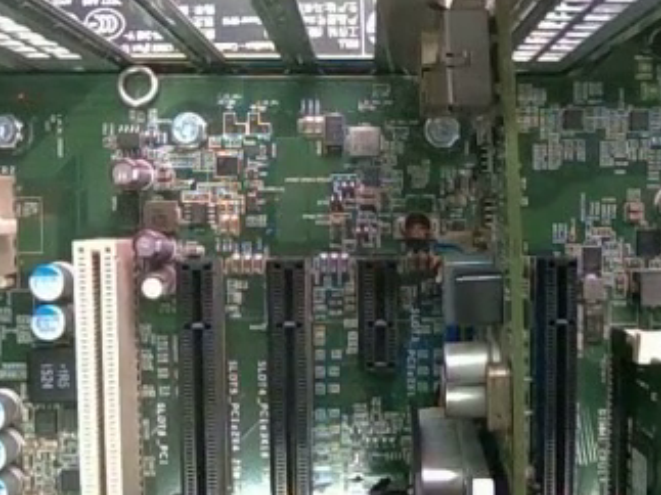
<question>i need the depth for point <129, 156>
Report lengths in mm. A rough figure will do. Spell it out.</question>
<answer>One hundred ninety-two millimetres.</answer>
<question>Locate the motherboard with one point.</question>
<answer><273, 174></answer>
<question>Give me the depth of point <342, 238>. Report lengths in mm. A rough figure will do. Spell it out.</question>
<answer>One hundred eighty-nine millimetres.</answer>
